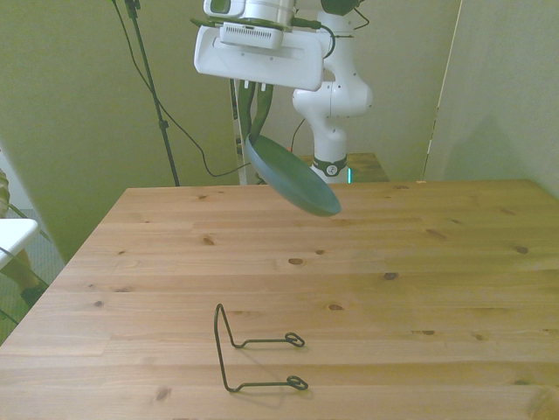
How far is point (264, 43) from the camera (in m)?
0.504
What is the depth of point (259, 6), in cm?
46.6
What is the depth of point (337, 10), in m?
0.542
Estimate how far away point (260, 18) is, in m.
0.470
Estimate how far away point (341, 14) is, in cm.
55.3
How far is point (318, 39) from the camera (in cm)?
48.7
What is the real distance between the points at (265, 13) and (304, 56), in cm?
7.7
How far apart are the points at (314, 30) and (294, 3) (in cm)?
4.5
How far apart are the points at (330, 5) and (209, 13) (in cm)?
19.2
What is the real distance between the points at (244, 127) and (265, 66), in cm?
9.7
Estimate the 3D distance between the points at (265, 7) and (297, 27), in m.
0.057
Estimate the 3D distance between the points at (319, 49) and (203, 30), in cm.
17.5
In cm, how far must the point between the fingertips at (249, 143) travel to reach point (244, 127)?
2.8
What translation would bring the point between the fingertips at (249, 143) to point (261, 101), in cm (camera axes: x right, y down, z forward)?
2.2, -5.9, -3.4
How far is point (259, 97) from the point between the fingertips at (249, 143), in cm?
7.6
